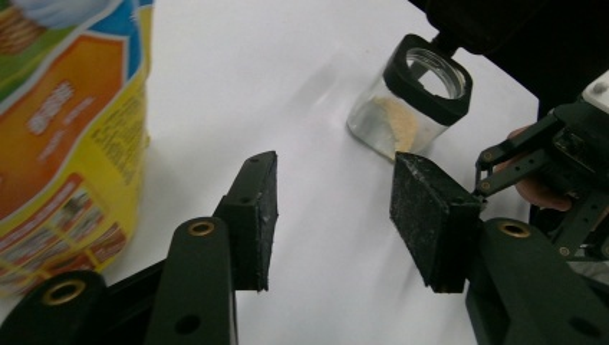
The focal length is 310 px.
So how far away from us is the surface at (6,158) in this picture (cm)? 8.4
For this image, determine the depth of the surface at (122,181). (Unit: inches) 5.6
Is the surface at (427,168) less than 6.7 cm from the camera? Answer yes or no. No
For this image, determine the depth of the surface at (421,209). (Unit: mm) 84
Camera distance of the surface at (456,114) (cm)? 23.9
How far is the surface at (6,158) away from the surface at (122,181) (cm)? 5.8
